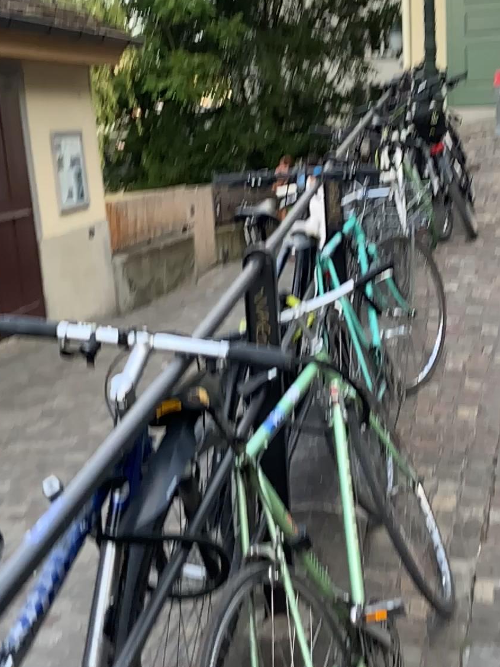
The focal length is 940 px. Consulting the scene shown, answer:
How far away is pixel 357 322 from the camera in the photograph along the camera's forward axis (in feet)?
10.9

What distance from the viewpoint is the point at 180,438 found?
183 centimetres

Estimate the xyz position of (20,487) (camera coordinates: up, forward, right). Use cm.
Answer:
(-71, 452, -107)

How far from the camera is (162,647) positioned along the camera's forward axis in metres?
2.17

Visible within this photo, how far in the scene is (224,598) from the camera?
67.7 inches

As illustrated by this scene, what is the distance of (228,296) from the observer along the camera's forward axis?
2025 millimetres

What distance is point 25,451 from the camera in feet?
16.6

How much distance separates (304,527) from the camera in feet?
9.42

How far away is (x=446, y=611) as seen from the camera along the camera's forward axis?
8.19 ft

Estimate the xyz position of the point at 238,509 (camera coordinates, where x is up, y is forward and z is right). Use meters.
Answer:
(-0.39, 2.14, -0.03)

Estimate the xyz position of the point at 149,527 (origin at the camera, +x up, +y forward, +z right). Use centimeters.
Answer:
(-34, 172, -18)

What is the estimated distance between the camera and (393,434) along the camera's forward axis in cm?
361
